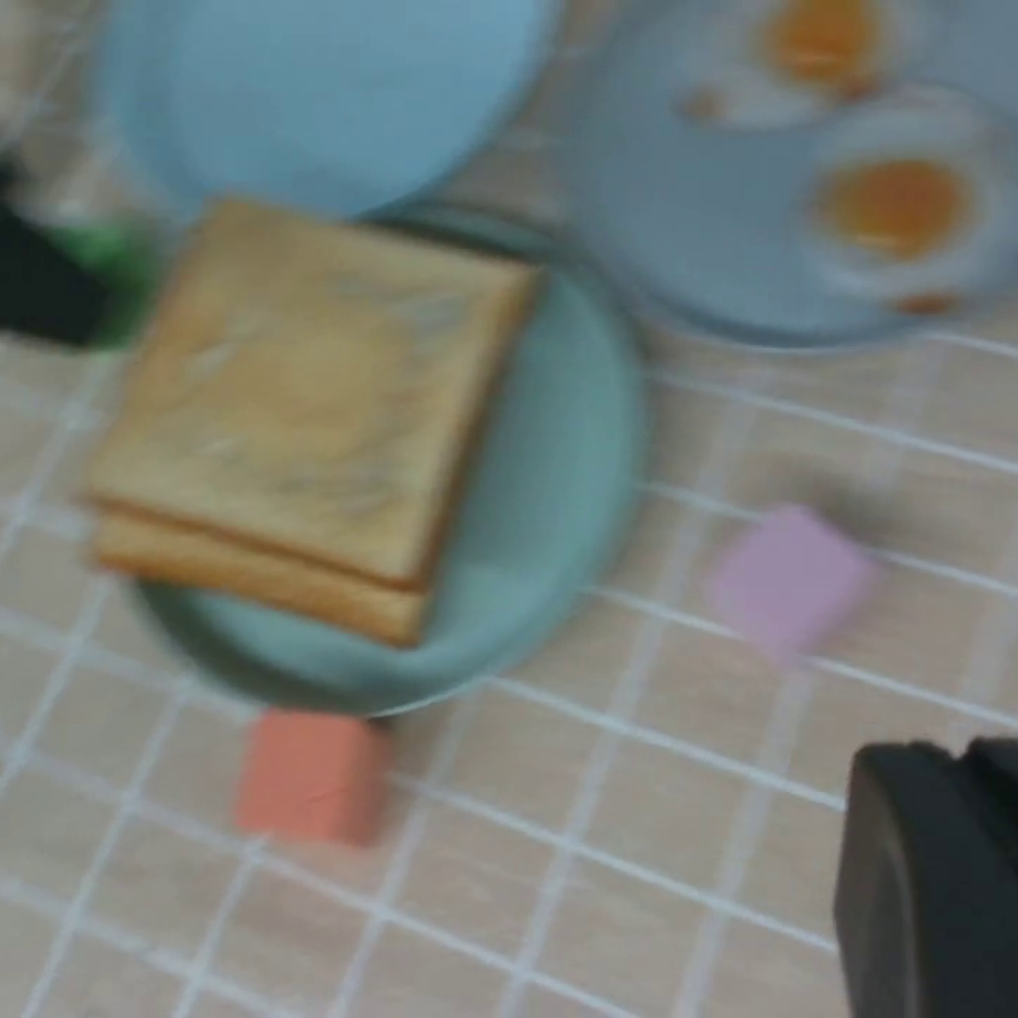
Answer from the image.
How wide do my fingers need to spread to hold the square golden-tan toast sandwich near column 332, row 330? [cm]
11.5
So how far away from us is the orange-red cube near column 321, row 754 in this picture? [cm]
39.2
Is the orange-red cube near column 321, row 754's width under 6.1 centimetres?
yes
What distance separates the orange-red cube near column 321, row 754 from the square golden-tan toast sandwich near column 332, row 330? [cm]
13.9
